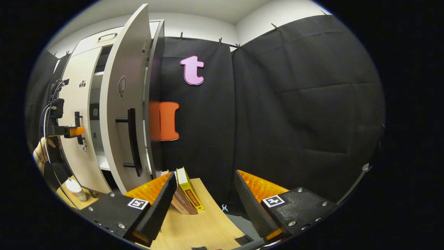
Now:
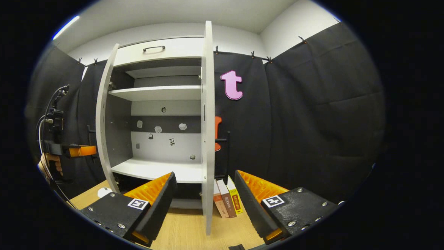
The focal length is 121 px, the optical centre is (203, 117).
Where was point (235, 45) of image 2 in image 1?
[204, 32]
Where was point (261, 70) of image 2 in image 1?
[227, 56]
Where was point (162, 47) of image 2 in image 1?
[114, 34]
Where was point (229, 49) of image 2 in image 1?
[196, 36]
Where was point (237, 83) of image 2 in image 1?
[198, 68]
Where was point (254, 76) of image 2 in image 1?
[218, 62]
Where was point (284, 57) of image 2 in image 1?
[253, 44]
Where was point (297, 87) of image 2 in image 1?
[265, 73]
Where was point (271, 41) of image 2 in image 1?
[245, 31]
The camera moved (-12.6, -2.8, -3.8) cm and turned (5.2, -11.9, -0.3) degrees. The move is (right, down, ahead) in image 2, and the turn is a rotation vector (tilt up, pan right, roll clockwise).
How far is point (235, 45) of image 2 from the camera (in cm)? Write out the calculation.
Same point in image 1: (204, 32)
Lens distortion: too large to triangulate
Estimated depth: about 131.4 cm
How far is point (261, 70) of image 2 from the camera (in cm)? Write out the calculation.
Same point in image 1: (227, 56)
Lens distortion: too large to triangulate
Estimated depth: about 91.5 cm
